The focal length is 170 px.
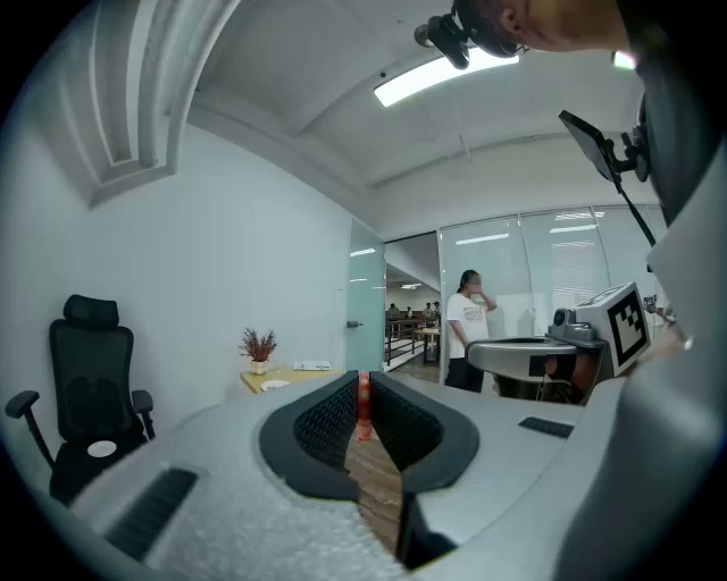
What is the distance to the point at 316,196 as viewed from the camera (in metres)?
1.778

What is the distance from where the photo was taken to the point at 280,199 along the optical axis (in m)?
1.425

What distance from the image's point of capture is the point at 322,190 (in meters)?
2.050

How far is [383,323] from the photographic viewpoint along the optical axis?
253.7cm

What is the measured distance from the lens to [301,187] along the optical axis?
63.80 inches

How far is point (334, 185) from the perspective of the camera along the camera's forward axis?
7.345 ft

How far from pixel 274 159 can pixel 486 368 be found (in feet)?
7.473

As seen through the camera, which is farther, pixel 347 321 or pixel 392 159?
pixel 392 159

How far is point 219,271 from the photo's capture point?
1.019m

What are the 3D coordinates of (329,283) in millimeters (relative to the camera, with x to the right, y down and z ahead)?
(-361, -45, 1871)

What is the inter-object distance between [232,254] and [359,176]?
245.1cm

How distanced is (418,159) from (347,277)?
78.51 inches

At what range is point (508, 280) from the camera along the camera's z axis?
5.411 feet

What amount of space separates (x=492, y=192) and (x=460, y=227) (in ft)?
2.261

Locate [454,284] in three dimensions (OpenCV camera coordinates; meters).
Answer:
(1.186, -0.038, 2.043)

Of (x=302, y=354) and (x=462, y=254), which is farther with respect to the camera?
(x=462, y=254)

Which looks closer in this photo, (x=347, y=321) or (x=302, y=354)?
(x=302, y=354)
